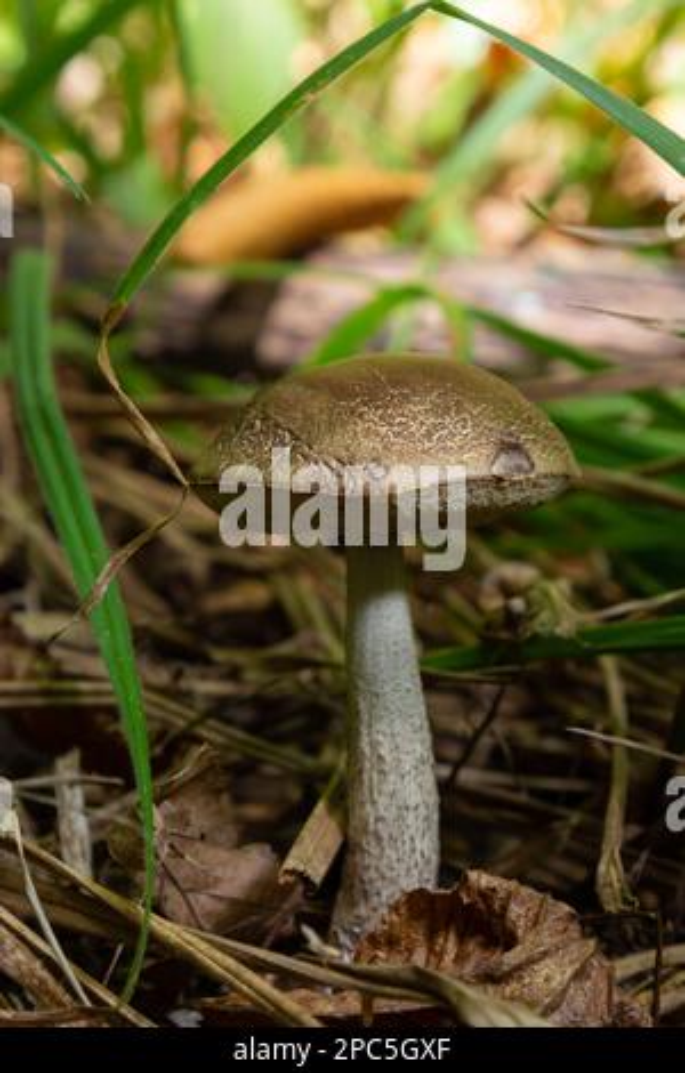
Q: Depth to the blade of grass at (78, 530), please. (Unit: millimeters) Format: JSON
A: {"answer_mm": 302}
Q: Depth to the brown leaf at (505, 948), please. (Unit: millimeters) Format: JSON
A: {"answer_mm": 273}
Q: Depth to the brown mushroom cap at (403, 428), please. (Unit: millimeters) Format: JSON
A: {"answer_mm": 259}
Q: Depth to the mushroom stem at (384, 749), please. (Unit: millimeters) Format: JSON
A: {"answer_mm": 294}
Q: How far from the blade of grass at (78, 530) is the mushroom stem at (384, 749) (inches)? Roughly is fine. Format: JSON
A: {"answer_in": 3}
